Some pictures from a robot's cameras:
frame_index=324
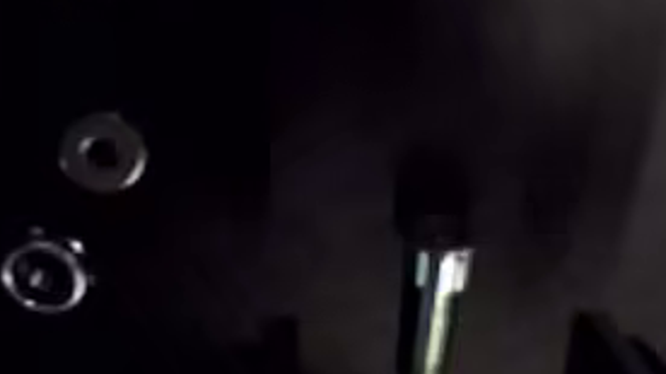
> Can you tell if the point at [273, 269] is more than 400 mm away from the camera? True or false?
false
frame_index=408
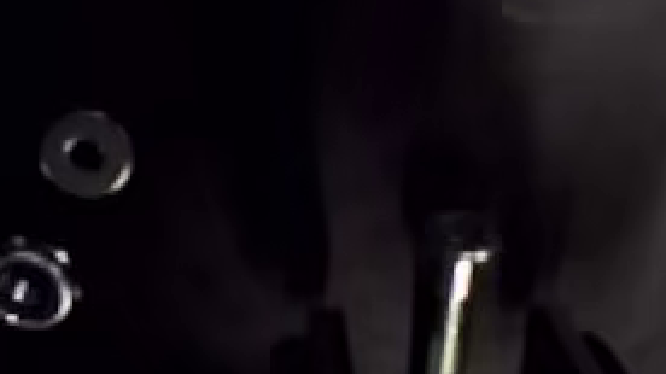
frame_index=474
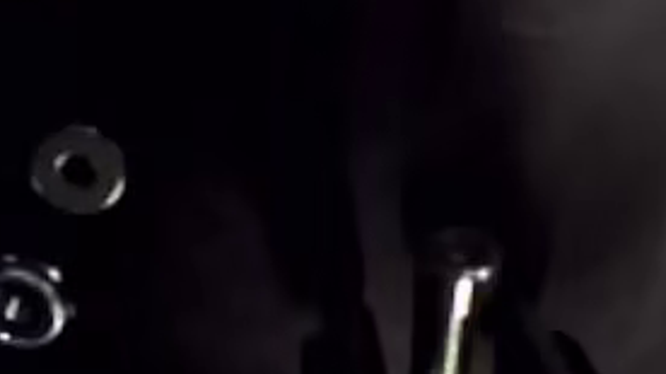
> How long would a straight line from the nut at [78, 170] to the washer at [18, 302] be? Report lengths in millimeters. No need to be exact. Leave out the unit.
30
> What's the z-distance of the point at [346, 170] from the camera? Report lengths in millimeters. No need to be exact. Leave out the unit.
166
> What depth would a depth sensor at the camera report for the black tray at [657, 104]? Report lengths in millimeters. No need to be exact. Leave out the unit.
164
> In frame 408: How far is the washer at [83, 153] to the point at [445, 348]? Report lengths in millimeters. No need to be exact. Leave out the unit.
79
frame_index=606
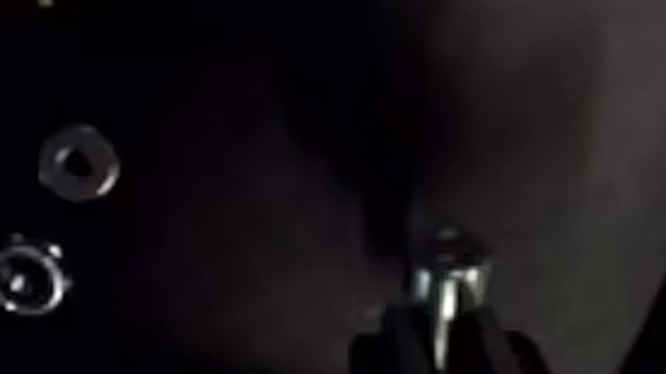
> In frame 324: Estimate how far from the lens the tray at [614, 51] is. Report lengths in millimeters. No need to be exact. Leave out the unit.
177
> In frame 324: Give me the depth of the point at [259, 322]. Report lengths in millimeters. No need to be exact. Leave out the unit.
203
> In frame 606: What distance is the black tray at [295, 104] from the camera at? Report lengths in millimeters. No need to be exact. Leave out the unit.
192
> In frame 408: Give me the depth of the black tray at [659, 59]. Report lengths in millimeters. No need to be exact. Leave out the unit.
165
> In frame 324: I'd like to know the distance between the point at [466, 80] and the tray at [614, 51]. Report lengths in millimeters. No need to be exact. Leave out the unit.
30
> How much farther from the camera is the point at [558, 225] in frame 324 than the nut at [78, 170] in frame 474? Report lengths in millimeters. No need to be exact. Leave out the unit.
32
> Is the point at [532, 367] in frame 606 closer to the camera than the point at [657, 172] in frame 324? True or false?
true
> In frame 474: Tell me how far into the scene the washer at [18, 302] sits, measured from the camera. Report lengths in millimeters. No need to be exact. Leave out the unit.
170
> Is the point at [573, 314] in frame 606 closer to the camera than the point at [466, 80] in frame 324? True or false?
false
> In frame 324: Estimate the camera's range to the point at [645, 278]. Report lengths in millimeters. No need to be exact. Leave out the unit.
202
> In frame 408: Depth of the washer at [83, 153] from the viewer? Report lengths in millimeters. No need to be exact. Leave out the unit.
167
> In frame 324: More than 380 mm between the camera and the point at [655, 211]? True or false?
false
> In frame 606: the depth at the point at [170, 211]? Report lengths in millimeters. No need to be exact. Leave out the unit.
200
